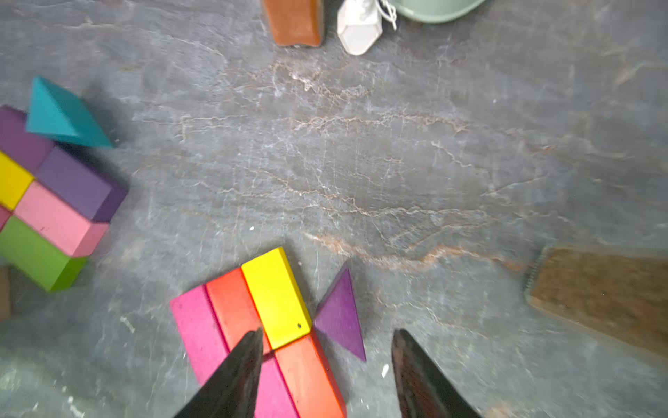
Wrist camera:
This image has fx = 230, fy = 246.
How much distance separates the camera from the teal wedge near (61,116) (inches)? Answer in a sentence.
The teal wedge near (61,116) has a depth from the camera of 6.7 in.

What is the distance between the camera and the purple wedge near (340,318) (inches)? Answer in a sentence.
The estimated depth of the purple wedge near (340,318) from the camera is 6.0 in.

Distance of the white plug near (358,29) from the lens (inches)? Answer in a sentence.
The distance between the lens and the white plug near (358,29) is 6.5 in.

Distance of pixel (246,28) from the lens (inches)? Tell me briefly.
Pixel (246,28) sits 7.9 in from the camera.

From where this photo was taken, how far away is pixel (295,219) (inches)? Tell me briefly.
The z-distance from the camera to pixel (295,219) is 7.4 in.

